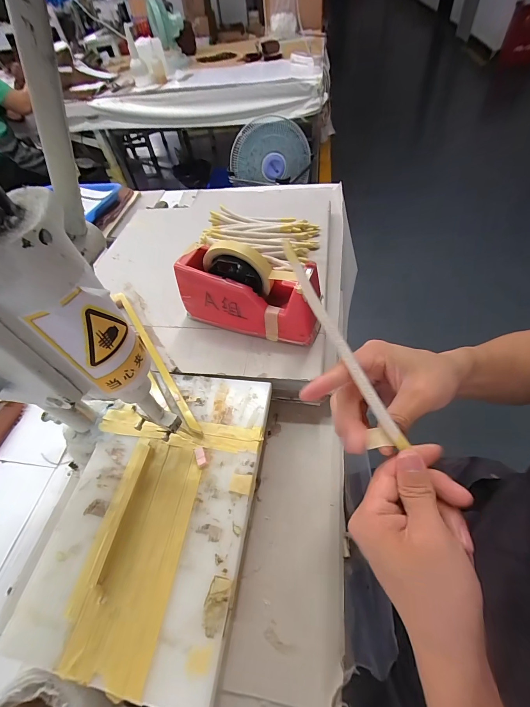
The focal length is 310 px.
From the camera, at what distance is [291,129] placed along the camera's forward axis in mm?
1477

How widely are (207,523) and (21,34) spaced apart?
1.220 feet

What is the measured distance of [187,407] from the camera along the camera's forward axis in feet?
1.254

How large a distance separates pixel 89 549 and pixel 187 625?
4.91 inches

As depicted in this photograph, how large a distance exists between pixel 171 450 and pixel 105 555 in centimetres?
11.2

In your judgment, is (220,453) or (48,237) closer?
(48,237)

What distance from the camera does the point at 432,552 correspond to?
0.630 ft

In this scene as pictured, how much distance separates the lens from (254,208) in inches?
30.41

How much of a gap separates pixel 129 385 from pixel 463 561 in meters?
0.258

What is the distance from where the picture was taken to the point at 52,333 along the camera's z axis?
0.601ft

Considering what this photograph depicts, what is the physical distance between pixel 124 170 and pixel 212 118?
613 mm

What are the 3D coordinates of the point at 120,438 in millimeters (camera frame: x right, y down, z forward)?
(-178, 104, 373)

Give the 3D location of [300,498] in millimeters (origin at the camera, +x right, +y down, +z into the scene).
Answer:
(43, 175, 370)

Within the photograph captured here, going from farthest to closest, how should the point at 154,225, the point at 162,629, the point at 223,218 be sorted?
1. the point at 154,225
2. the point at 223,218
3. the point at 162,629

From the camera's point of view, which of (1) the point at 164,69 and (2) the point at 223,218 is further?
(1) the point at 164,69

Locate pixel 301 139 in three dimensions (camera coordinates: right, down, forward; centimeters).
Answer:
(17.9, -105.9, 151.6)

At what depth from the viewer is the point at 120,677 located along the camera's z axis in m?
0.248

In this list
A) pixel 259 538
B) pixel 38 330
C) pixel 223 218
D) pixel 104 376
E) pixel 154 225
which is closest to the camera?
pixel 38 330

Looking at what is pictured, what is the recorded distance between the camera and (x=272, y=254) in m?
0.513

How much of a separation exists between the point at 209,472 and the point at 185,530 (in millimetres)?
58

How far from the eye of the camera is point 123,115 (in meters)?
1.483

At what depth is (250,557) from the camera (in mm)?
339

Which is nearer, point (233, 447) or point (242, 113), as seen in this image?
point (233, 447)
